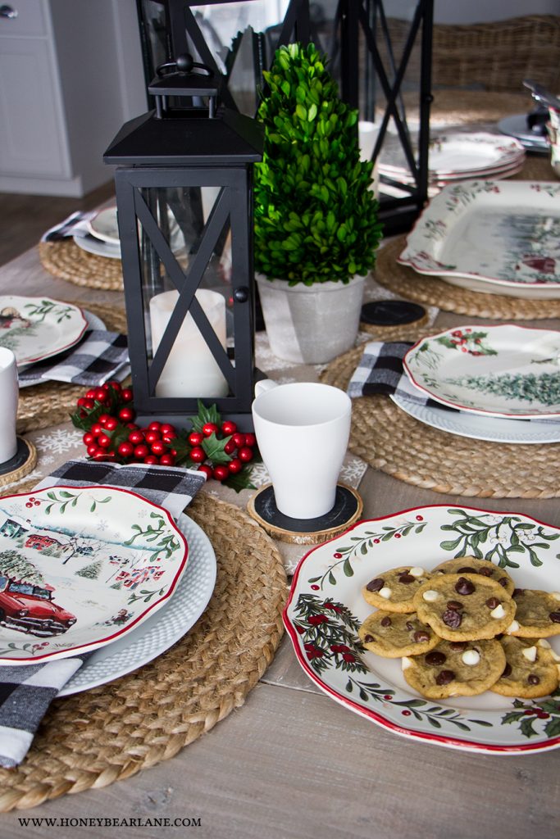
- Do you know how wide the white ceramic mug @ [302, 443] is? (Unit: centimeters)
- Approximately 7.9 cm.
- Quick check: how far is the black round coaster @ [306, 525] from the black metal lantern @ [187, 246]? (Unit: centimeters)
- I'd say 28.5 cm.
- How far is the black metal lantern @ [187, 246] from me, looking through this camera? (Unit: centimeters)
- Maybe 121.5 cm.
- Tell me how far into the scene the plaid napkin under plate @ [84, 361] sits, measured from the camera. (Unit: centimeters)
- 142.8 cm, roughly.
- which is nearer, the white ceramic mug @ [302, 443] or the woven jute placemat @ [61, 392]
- The white ceramic mug, it seems.
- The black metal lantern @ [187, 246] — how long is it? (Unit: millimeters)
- Roughly 336 mm at its longest.
